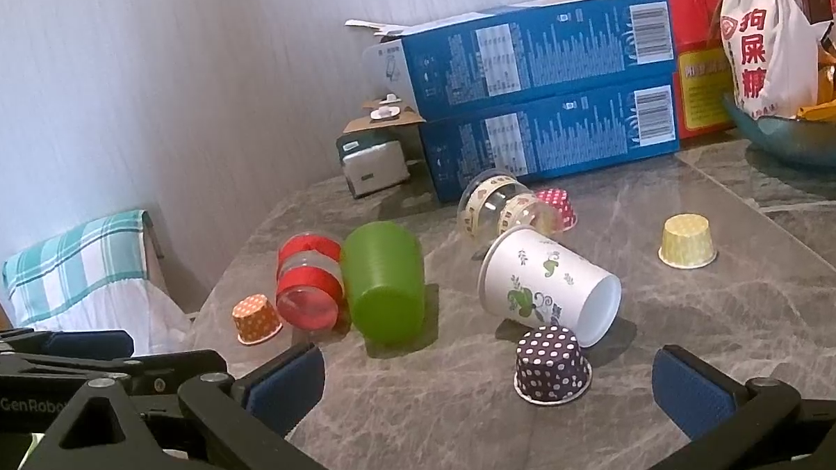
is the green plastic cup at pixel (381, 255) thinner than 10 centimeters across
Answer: yes
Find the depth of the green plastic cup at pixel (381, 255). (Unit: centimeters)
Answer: 40.5
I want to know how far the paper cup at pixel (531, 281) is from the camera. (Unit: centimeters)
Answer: 33.8
